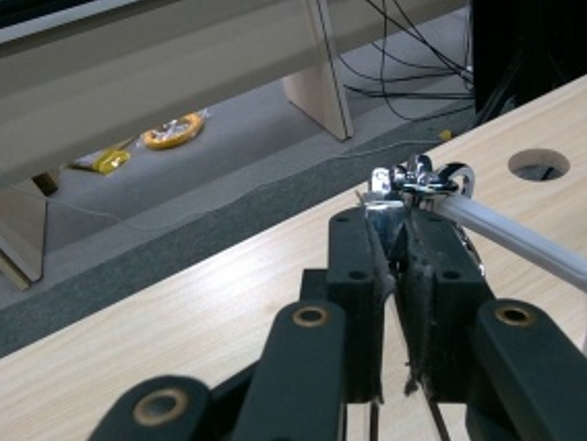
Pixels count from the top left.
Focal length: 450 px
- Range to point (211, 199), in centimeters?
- 172.1 cm
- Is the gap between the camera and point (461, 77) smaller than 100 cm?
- No
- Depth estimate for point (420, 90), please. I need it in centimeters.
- 197.5 cm
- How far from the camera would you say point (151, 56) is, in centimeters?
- 138.6 cm
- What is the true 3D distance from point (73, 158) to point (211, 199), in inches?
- 18.4 in
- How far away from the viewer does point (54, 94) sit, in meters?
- 1.344 m
